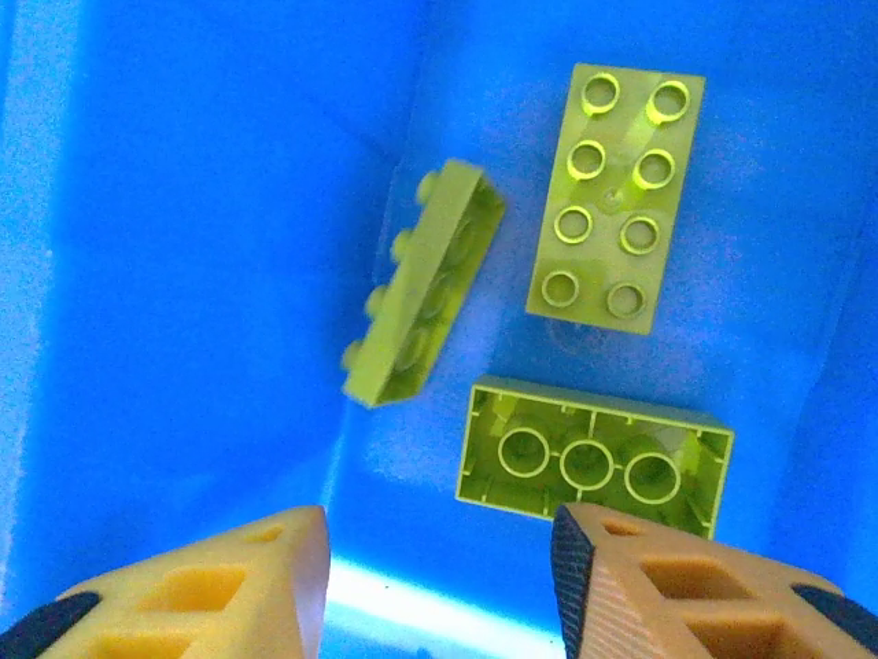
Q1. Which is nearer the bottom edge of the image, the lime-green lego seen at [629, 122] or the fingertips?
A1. The fingertips.

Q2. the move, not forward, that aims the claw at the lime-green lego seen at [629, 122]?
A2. Right by 4.7 centimetres; up by 6.0 centimetres.

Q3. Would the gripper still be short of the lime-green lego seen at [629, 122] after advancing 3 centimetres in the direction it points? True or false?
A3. True.

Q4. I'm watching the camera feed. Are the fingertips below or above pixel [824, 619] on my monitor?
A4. Above.

